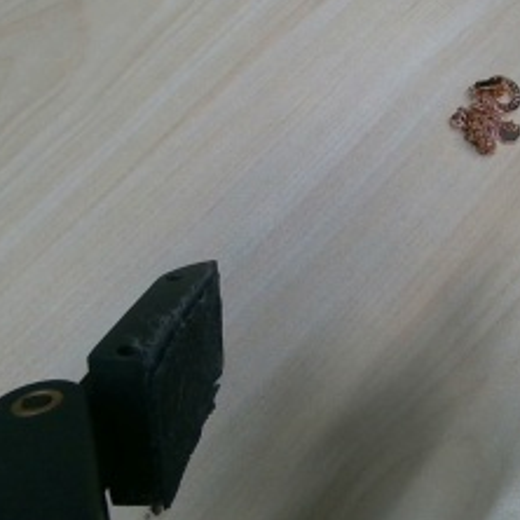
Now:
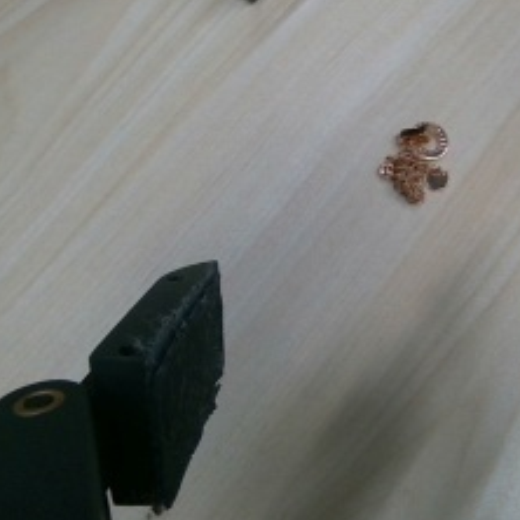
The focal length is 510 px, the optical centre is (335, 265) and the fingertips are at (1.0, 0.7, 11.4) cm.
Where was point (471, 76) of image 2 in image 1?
out of view
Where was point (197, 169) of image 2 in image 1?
[266, 108]
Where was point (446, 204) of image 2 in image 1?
[517, 158]
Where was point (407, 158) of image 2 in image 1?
[481, 108]
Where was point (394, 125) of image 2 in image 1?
[468, 78]
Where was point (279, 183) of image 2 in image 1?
[348, 127]
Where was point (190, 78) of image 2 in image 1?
[265, 19]
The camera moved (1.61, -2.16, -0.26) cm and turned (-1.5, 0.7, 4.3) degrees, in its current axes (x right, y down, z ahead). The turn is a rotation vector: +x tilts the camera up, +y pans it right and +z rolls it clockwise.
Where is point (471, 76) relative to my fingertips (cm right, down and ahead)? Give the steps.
Match in image 1: out of view, so can't triangulate
Estimated depth: about 16.4 cm
Right of the camera = (x - centre x) * depth / focal length = (471 - 335) * 16.4 / 510 = 4.4 cm
Down from the camera = (y - centre y) * depth / focal length = (76 - 265) * 16.4 / 510 = -6.1 cm
Offset = (right, down, depth) - fingertips = (4.4, -6.1, 16.4) - (1.0, 0.7, 11.4) = (3.4, -6.8, 5.0) cm
Would the fingertips close on that exact spot? no
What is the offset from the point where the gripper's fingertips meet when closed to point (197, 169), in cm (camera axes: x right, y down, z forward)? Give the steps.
Match in image 1: (266, 108)
Lens distortion: small
Corrected for the turn = (266, 108) rotated by (1.5, -0.7, -4.3) degrees = (247, 99)
Disparity in y = 99 - 169 = -70 px
Pixels from centre = 99 - 265 = -166 px
Depth = (focal length * move down - pixels from centre * move ahead) / disparity = (510 * (-2.16) - (-166) * (-0.26)) / (-70) = (-1101.6 - 43.16) / (-70) = -1144.76 / (-70) = 16.4 cm
Right of the camera = (x - centre x) * depth / focal length = (197 - 335) * 16.4 / 510 = -4.4 cm
Down from the camera = (y - centre y) * depth / focal length = (169 - 265) * 16.4 / 510 = -3.1 cm
Offset = (right, down, depth) - fingertips = (-4.4, -3.1, 16.4) - (1.0, 0.7, 11.4) = (-5.4, -3.8, 5.0) cm
Would the fingertips close on that exact spot? no
